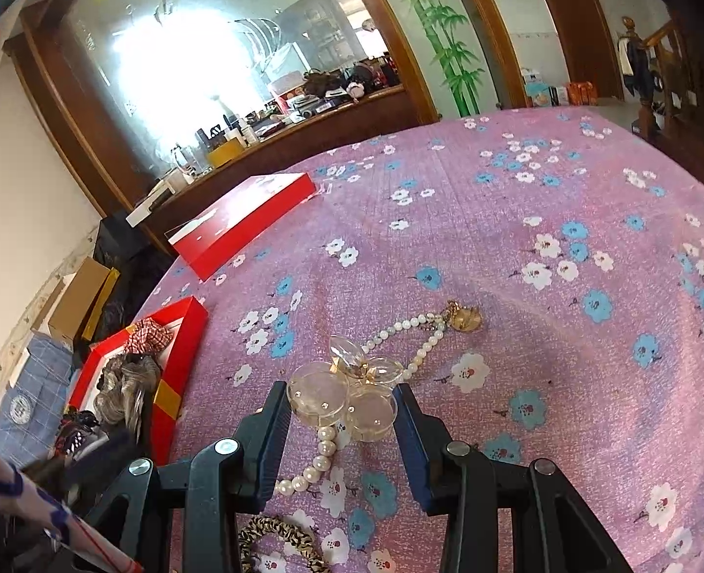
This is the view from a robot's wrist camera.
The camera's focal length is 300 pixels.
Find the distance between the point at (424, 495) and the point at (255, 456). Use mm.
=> About 48 mm apart.
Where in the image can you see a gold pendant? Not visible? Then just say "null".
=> (466, 319)
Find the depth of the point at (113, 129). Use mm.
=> About 930 mm.
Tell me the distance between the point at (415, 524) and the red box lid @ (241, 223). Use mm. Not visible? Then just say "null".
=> My estimate is 419 mm.
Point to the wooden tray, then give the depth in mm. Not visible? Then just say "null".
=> null
